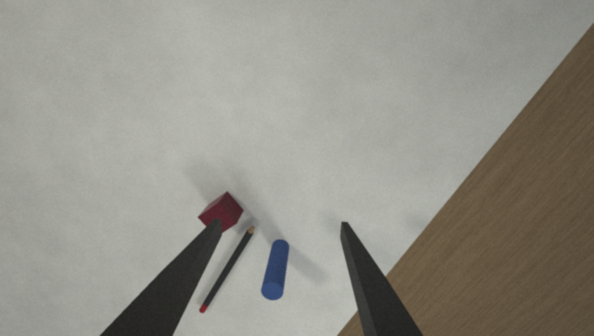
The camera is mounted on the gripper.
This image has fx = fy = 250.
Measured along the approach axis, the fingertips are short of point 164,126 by 11.2cm.
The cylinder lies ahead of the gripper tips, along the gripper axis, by 5.4cm.
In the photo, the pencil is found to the left of the gripper.
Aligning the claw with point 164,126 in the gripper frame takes 12.5cm to the left and 4.6cm up.
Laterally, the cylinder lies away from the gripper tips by 1.0cm to the left.
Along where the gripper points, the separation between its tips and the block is 8.0cm.
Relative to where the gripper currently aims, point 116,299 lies 22.7cm to the left and 18.1cm down.
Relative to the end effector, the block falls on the left.
